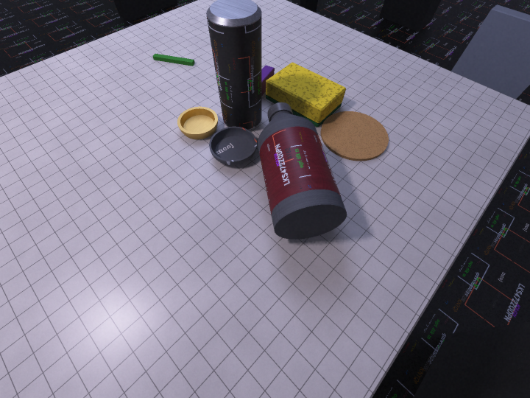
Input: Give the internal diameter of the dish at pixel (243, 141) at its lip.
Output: ~53 millimetres.
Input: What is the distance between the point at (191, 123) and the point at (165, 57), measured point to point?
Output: ~162 millimetres.
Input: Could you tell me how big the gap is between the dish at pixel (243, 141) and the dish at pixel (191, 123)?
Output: ~11 millimetres.
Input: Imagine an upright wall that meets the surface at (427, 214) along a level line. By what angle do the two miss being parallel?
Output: ~90 degrees.
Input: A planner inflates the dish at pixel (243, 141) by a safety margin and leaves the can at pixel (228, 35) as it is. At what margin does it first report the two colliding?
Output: ~4 millimetres.
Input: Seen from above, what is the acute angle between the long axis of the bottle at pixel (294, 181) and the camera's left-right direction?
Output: ~81 degrees.
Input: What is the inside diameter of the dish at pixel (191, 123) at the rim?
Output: ~45 millimetres.
